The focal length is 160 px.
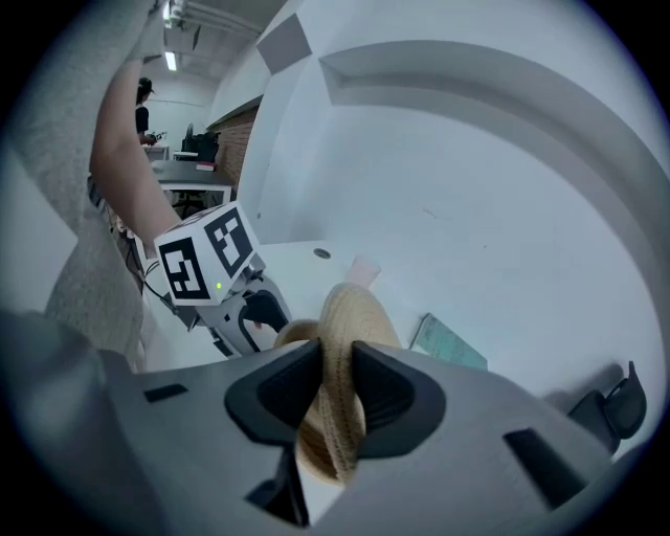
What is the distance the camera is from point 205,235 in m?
0.099

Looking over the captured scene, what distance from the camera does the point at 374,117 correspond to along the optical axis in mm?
442

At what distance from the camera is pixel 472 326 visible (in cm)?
36.2

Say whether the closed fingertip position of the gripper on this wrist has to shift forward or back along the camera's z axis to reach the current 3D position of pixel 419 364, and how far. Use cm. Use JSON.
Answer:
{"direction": "back", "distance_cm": 4.0}

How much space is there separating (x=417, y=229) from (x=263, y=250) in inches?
18.58

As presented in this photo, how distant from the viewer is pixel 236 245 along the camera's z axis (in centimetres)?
13.5

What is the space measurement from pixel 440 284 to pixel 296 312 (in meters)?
0.406

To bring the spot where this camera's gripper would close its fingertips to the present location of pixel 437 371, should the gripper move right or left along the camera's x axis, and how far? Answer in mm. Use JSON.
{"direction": "right", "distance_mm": 55}

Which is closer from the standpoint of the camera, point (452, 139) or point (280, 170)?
point (452, 139)

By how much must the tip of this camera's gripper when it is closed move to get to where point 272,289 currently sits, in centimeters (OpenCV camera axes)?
(-8.6, -1.4, 11.2)

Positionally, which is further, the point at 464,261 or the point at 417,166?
the point at 417,166

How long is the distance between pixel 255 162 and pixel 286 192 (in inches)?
8.96

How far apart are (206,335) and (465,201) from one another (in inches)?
25.28

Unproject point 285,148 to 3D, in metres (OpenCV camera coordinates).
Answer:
(-0.214, -0.483, 0.562)

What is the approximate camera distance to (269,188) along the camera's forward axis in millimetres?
634

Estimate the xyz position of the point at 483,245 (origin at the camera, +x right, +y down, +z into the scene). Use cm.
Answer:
(38.8, -4.6, 32.7)

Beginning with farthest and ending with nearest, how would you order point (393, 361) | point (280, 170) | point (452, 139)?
point (280, 170), point (452, 139), point (393, 361)

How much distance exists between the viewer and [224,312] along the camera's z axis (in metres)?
0.135

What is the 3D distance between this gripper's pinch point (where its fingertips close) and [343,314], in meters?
0.020

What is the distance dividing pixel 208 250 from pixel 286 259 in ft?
1.219

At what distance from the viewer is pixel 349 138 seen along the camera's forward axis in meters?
0.524

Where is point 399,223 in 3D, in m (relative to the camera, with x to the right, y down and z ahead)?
(0.199, -0.124, 0.470)

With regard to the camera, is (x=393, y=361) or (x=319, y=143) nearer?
(x=393, y=361)

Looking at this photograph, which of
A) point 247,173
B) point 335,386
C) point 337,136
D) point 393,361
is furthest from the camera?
point 247,173

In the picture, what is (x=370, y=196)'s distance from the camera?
1.700 feet

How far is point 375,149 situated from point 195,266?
59.6cm

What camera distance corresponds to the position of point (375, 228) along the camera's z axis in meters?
0.528
